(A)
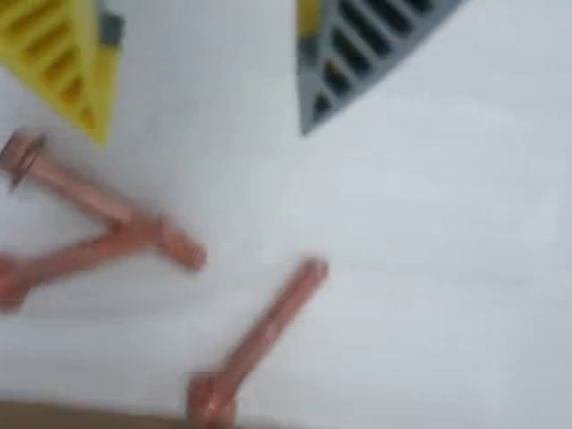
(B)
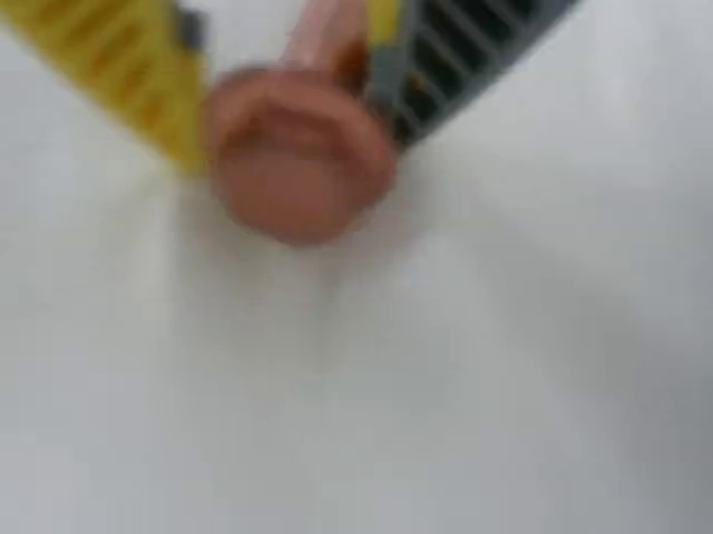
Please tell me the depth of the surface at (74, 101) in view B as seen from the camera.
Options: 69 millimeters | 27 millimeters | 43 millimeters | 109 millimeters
109 millimeters
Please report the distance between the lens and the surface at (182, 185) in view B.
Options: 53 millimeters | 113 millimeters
113 millimeters
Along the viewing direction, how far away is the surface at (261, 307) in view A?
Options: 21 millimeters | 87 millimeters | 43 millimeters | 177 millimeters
177 millimeters
